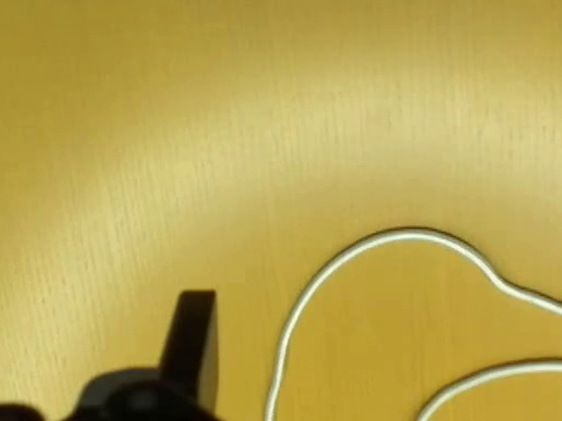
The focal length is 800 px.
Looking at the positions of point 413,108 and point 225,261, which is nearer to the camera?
point 413,108

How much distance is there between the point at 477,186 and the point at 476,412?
0.542ft

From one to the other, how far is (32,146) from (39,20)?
80 mm

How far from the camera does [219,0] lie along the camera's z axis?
0.473 m

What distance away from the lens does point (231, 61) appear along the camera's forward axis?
19.03 inches

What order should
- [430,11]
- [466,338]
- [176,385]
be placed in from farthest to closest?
[466,338] > [430,11] > [176,385]

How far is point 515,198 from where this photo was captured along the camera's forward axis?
501mm

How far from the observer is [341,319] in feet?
1.758

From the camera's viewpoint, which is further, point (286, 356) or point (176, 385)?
point (286, 356)

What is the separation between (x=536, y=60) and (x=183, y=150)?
221 mm

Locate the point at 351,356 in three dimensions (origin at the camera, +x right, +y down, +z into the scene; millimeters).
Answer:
(48, 100, 545)

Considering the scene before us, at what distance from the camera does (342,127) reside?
19.40 inches

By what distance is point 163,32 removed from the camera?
0.481 meters

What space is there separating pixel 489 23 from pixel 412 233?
0.449 feet

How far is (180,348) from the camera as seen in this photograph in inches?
5.19

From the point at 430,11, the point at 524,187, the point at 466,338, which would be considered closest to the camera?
the point at 430,11

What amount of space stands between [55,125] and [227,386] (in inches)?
8.35

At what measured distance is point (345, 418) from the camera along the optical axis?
1.840 feet

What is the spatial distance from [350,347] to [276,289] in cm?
6.5

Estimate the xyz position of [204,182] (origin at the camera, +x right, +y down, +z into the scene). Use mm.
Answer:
(-49, -18, 509)

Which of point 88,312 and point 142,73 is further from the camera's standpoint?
point 88,312

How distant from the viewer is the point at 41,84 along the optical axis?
496 millimetres

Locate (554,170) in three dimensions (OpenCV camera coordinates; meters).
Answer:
(0.169, -0.025, 0.493)
